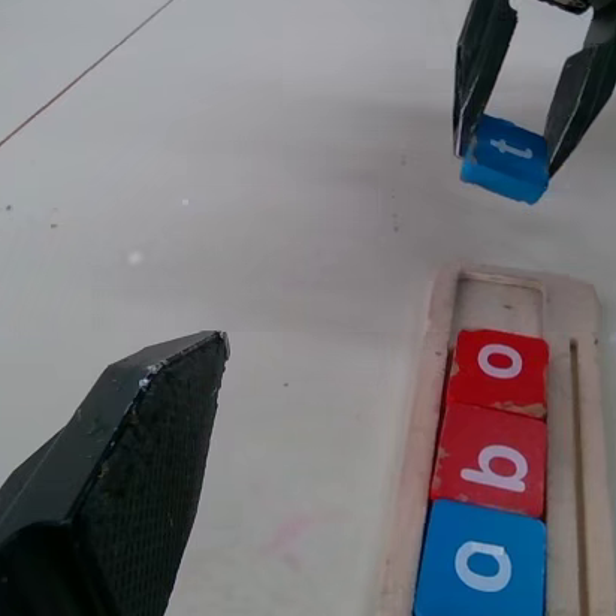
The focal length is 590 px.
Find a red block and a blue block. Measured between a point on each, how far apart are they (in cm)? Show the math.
Red block: pixel (492, 450), depth ≈ 17.1 cm
Blue block: pixel (483, 555), depth ≈ 15.2 cm
Offset across the image ≈ 2.4 cm
Depth offset = 17.1 - 15.2 = 1.9 cm
Straight-line distance = sqrt(offset across the image^2 + depth offset^2) = sqrt(2.4^2 + 1.9^2) = 3.1 cm
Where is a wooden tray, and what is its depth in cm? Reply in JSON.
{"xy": [549, 307], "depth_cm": 21.6}
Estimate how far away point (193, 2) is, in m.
0.390
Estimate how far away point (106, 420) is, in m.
0.068
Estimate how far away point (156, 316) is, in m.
0.215
